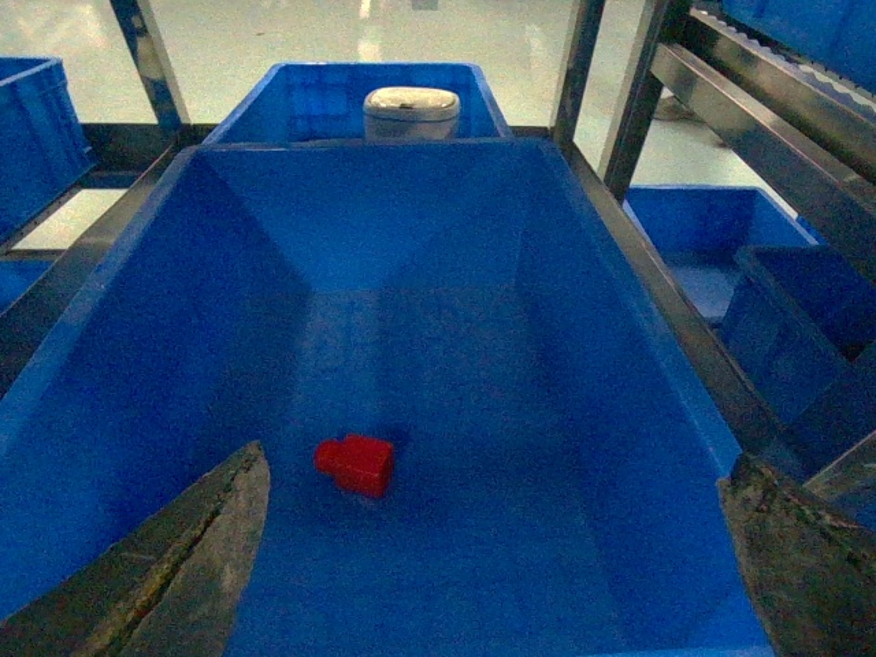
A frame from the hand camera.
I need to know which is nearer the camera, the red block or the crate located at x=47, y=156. the red block
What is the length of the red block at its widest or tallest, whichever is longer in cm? 6.1cm
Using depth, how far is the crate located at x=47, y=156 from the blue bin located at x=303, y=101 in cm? 39.5cm
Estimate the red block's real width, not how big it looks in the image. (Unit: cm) 4.2cm
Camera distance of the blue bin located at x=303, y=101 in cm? 91.1cm
